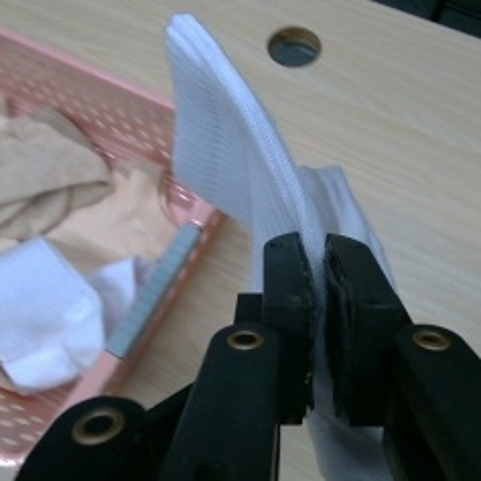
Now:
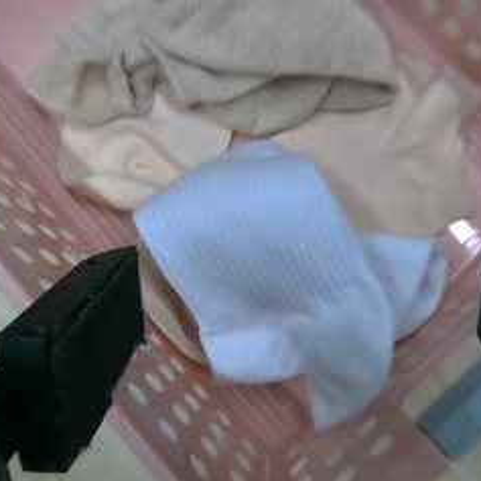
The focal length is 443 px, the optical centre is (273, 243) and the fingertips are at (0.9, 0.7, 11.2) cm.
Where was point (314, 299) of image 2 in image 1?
[67, 315]
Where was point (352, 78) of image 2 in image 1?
[78, 184]
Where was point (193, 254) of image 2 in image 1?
out of view
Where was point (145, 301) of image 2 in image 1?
out of view
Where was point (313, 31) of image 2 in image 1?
[45, 165]
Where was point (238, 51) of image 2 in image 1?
[1, 191]
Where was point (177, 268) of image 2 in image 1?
out of view
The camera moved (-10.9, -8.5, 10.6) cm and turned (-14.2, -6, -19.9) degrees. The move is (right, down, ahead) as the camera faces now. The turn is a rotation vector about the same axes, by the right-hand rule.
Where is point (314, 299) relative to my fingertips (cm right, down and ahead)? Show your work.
Match in image 1: (67, 315)
Lens distortion: small
Without the rotation = (67, 315) rotated by (14.2, 6, 19.9) degrees = (126, 142)
Disparity in x = 126 - 314 = -188 px
Pixels from centre = 126 - 273 = -147 px
Depth = (focal length × move right - pixels from centre × move ahead) / disparity = (443 × (-10.9) - (-147) × 10.6) / (-188) = (-4828.7 - (-1558.2)) / (-188) = -3270.5 / (-188) = 17.4 cm
Right of the camera = (x - centre x) × depth / focal length = (314 - 273) × 17.4 / 443 = 1.6 cm
Down from the camera = (y - centre y) × depth / focal length = (299 - 243) × 17.4 / 443 = 2.2 cm
From the fingertips = (right, down, depth) - fingertips = (1.6, 2.2, 17.4) - (0.9, 0.7, 11.2) = (0.7, 1.5, 6.2) cm
Between the fingers? no
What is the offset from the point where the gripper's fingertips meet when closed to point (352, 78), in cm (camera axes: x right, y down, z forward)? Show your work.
Match in image 1: (78, 184)
Lens distortion: small
Without the rotation = (78, 184) rotated by (14.2, 6, 19.9) degrees = (169, 13)
Disparity in x = 169 - 352 = -183 px
Pixels from centre = 169 - 273 = -104 px
Depth = (focal length × move right - pixels from centre × move ahead) / disparity = (443 × (-10.9) - (-104) × 10.6) / (-183) = (-4828.7 - (-1102.4)) / (-183) = -3726.3 / (-183) = 20.4 cm
Right of the camera = (x - centre x) × depth / focal length = (352 - 273) × 20.4 / 443 = 3.6 cm
Down from the camera = (y - centre y) × depth / focal length = (78 - 243) × 20.4 / 443 = -7.6 cm
From the fingertips = (right, down, depth) - fingertips = (3.6, -7.6, 20.4) - (0.9, 0.7, 11.2) = (2.7, -8.3, 9.2) cm
Between the fingers? no
